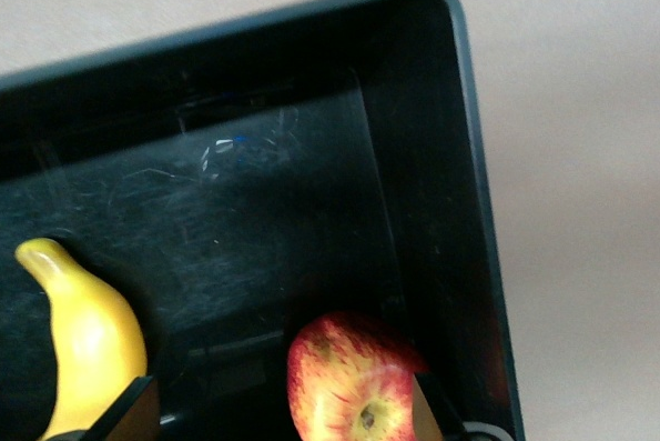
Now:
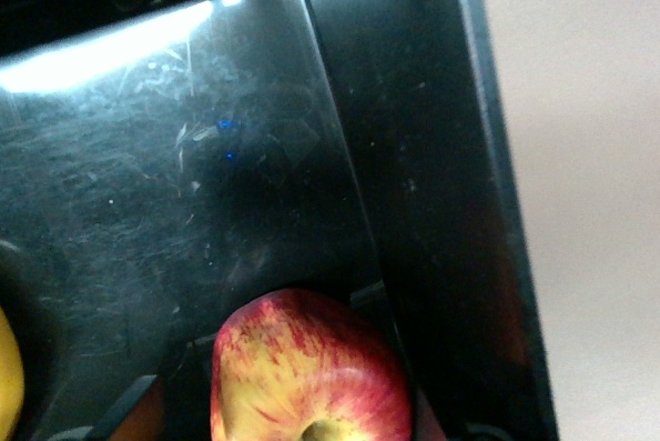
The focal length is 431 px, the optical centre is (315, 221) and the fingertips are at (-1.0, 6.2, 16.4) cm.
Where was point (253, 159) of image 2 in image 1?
[318, 215]
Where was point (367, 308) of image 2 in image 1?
[391, 319]
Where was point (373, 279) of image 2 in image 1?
[396, 292]
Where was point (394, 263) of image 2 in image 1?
[415, 289]
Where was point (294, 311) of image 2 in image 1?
[349, 327]
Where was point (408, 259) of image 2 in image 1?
[428, 287]
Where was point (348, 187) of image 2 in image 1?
[381, 221]
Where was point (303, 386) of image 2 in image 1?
[364, 377]
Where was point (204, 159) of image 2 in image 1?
[285, 215]
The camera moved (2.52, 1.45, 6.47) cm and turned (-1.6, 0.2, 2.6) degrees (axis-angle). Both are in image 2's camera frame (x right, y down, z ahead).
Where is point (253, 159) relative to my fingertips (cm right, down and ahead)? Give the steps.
Match in image 1: (318, 215)
Lens distortion: small
Without the rotation = (318, 215) rotated by (1.6, -0.2, -2.6) degrees = (316, 203)
Disparity in x = 316 - 253 = 63 px
Pixels from centre = 316 - 315 = 1 px
Depth = (focal length * move right - pixels from centre * move ahead) / disparity = (431 * 2.52 - 1 * 6.47) / 63 = (1086.12 - 6.47) / 63 = 1079.65 / 63 = 17.1 cm
Right of the camera = (x - centre x) * depth / focal length = (253 - 315) * 17.1 / 431 = -2.5 cm
Down from the camera = (y - centre y) * depth / focal length = (159 - 221) * 17.1 / 431 = -2.5 cm
Offset = (right, down, depth) - fingertips = (-2.5, -2.5, 17.1) - (-1.0, 6.2, 16.4) = (-1.5, -8.7, 0.7) cm
Between the fingers? no
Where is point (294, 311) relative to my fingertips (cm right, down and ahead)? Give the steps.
Match in image 1: (349, 327)
Lens distortion: small
Without the rotation = (349, 327) rotated by (1.6, -0.2, -2.6) degrees = (352, 313)
Disparity in x = 352 - 294 = 58 px
Pixels from centre = 352 - 315 = 37 px
Depth = (focal length * move right - pixels from centre * move ahead) / disparity = (431 * 2.52 - 37 * 6.47) / 58 = (1086.12 - 239.39) / 58 = 846.73 / 58 = 14.6 cm
Right of the camera = (x - centre x) * depth / focal length = (294 - 315) * 14.6 / 431 = -0.7 cm
Down from the camera = (y - centre y) * depth / focal length = (311 - 221) * 14.6 / 431 = 3.0 cm
Offset = (right, down, depth) - fingertips = (-0.7, 3.0, 14.6) - (-1.0, 6.2, 16.4) = (0.3, -3.2, -1.8) cm
Between the fingers? no
